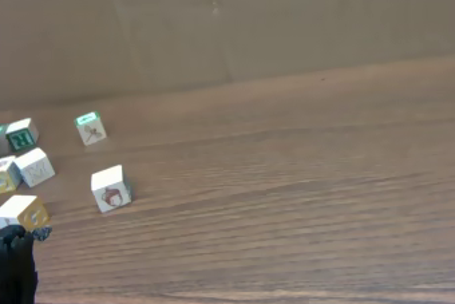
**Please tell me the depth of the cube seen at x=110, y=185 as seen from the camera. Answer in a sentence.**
Looking through the camera, the cube seen at x=110, y=185 is about 41.7cm away.

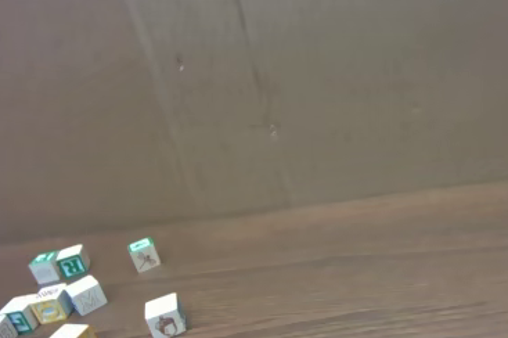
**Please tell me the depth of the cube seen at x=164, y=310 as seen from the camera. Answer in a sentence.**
Looking through the camera, the cube seen at x=164, y=310 is about 41.9cm away.

